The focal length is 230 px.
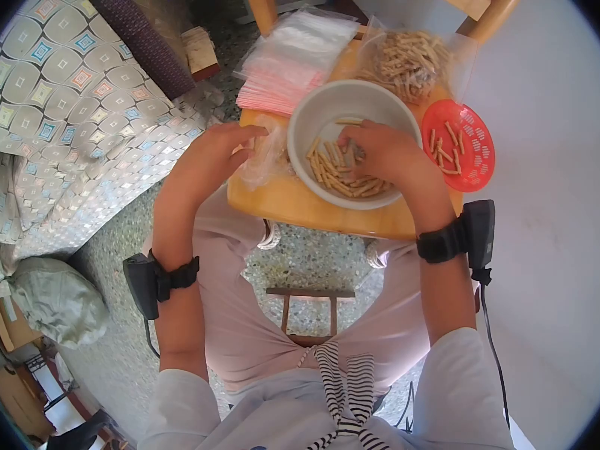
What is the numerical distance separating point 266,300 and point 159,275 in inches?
26.37

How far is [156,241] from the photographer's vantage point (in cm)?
22.6

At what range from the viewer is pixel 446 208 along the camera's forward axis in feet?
0.703

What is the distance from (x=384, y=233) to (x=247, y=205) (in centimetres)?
23.5

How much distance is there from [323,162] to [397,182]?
0.148 metres

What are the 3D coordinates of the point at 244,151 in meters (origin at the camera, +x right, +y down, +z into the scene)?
(-0.076, -0.101, 0.302)

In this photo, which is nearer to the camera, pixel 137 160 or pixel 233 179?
pixel 233 179

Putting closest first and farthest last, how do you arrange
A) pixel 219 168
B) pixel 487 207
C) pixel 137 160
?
pixel 487 207
pixel 219 168
pixel 137 160

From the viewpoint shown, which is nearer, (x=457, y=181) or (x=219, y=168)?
(x=219, y=168)

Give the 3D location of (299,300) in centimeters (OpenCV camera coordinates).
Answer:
(0.0, 27.7, 81.5)

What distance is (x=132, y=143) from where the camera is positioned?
1.466 ft

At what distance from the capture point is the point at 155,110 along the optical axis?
0.344 m

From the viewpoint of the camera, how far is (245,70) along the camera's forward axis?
0.340m

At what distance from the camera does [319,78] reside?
332mm

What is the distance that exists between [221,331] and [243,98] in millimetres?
391

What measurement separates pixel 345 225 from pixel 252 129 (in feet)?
0.674

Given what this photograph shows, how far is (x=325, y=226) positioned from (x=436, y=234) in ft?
0.622

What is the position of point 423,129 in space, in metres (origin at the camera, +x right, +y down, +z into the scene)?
(0.196, -0.151, 0.304)

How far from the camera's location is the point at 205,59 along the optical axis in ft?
1.103

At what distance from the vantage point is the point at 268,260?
82.4cm

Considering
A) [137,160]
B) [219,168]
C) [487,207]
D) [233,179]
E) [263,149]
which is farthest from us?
[137,160]

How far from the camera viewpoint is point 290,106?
33.7cm
